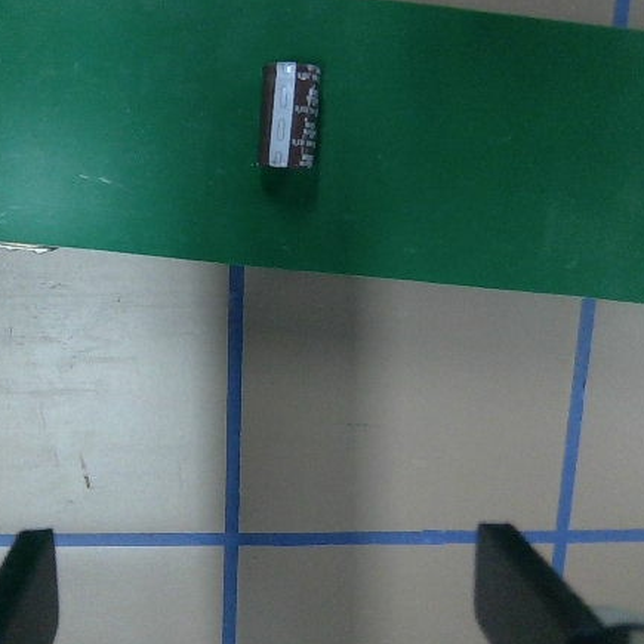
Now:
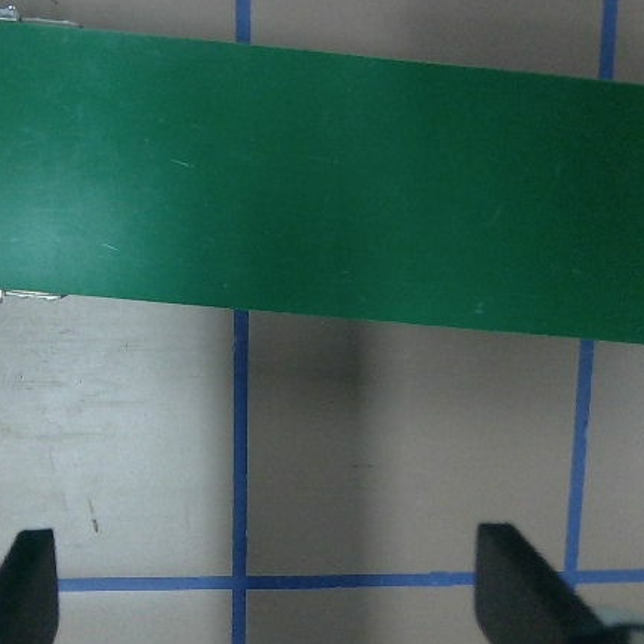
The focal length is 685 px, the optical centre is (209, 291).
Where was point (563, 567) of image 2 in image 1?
[555, 527]
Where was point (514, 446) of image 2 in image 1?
[511, 406]
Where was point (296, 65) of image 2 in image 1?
[299, 8]
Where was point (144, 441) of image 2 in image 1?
[137, 398]
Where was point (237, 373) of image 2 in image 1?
[232, 331]
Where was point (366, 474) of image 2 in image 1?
[361, 433]
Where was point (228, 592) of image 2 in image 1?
[220, 549]
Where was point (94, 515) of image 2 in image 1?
[85, 472]
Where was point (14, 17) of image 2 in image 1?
out of view
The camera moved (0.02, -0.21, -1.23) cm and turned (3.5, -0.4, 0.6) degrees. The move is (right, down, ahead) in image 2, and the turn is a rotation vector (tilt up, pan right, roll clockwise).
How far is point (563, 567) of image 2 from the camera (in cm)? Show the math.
In image 1: (555, 527)
Lens distortion: small
Corrected for the turn = (555, 527) rotated by (-3.5, 0.4, -0.6) degrees = (572, 572)
Shift in x = 572 - 563 = 9 px, too small to triangulate
Estimated depth ≈ 50.1 cm
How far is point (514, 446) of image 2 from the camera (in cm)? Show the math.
In image 1: (511, 406)
Lens distortion: small
Corrected for the turn = (511, 406) rotated by (-3.5, 0.4, -0.6) degrees = (522, 447)
Shift in x = 522 - 514 = 8 px, too small to triangulate
Estimated depth ≈ 49.0 cm
